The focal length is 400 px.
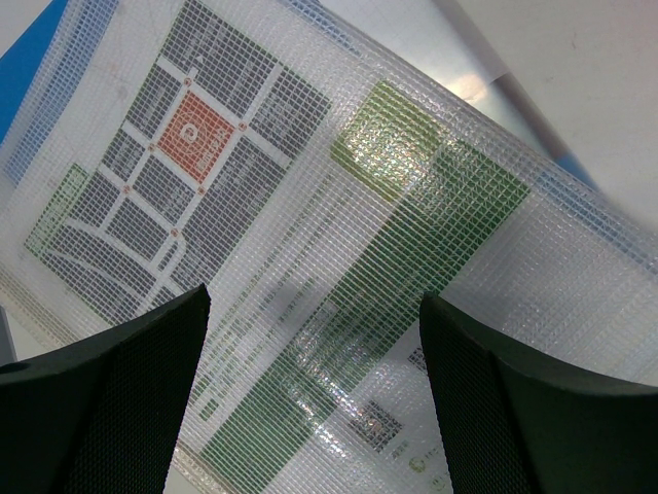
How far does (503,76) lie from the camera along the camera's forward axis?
171 mm

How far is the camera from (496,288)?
169 millimetres

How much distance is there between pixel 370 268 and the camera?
0.598 feet

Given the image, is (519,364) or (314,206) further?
(314,206)

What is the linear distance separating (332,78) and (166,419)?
0.15m

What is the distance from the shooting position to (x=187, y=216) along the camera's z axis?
0.674 feet

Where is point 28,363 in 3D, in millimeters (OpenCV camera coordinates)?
(-61, 23, 81)

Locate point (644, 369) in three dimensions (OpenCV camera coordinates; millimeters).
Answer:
(127, 48, 159)

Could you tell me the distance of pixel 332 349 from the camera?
7.55 inches

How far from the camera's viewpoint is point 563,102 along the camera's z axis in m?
0.17

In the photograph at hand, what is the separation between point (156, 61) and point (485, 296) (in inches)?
7.60

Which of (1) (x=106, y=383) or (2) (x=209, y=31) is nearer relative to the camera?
(1) (x=106, y=383)

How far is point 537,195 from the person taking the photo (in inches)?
6.35

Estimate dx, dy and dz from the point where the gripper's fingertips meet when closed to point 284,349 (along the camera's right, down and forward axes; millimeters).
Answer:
(-15, 31, 49)

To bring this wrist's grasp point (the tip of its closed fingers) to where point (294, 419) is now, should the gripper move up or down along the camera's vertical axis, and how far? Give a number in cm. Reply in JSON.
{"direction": "down", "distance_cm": 6.7}

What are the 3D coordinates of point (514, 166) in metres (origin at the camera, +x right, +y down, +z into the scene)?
(0.076, -0.034, 0.162)

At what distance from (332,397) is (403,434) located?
0.121 feet

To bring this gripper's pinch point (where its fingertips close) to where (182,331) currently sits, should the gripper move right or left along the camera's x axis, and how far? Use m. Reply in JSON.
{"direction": "left", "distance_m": 0.039}

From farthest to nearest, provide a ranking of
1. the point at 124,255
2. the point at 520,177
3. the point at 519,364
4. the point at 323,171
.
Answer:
1. the point at 124,255
2. the point at 323,171
3. the point at 520,177
4. the point at 519,364

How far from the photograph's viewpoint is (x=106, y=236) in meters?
0.22

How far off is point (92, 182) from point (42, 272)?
62 millimetres

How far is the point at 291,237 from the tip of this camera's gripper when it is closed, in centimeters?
5.0

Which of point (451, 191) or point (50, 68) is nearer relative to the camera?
point (451, 191)

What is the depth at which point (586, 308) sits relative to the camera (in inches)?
6.33

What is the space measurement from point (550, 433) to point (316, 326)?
0.453ft

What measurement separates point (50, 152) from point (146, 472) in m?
0.20

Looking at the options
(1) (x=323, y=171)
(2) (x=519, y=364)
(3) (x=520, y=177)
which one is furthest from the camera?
(1) (x=323, y=171)
